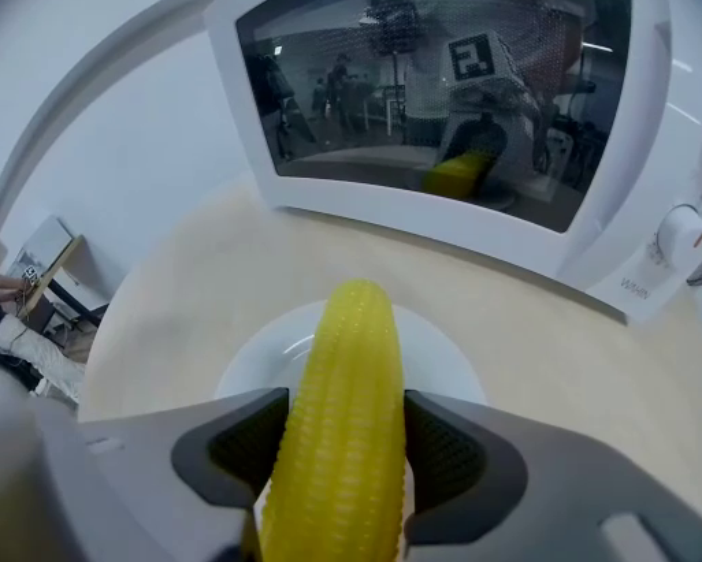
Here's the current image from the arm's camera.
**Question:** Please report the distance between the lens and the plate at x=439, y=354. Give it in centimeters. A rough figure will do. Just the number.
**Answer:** 12

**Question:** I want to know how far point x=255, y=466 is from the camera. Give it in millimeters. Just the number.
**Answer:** 58

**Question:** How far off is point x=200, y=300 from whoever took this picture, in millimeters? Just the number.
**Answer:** 181

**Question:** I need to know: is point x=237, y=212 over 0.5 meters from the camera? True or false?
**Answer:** False.

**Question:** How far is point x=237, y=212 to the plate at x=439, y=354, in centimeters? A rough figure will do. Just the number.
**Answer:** 33

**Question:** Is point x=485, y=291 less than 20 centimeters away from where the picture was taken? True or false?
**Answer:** True.

